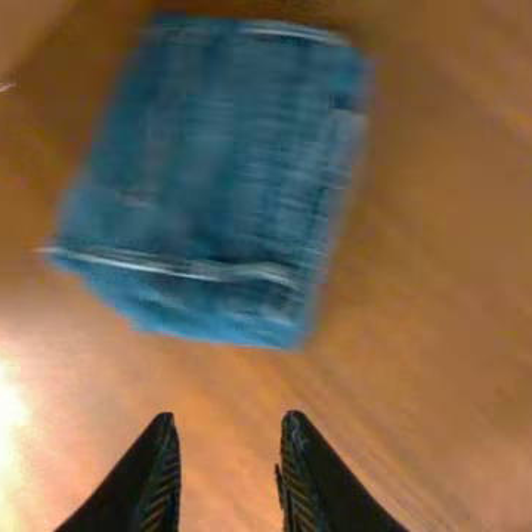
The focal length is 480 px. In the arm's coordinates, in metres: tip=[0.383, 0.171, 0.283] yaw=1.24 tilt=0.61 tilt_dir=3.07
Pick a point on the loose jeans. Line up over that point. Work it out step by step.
Loose jeans: pixel (212, 178)
Spot straight below the gripper: (297, 359)
Offset right in the image ≈ -0.060 m
Offset up in the image ≈ 0.134 m
Image right, in the arm's axes = (cos(yaw), sin(yaw)) = (cos(1.24), sin(1.24)) = (0.325, 0.946)
Image up, in the arm's axes = (-sin(yaw), cos(yaw)) = (-0.946, 0.325)
Move = offset right × image right + offset up × image up = -0.060 × (0.325, 0.946) + 0.134 × (-0.946, 0.325) = (-0.146, -0.013) m
Target = tip + move = (0.383, 0.171) + (-0.146, -0.013) = (0.237, 0.158) m
Distance to move = √((-0.146)² + (-0.013)²) = 0.147 m
Lined up before moving (within 0.02 m)? 0.147 ≥ 0.02, so no
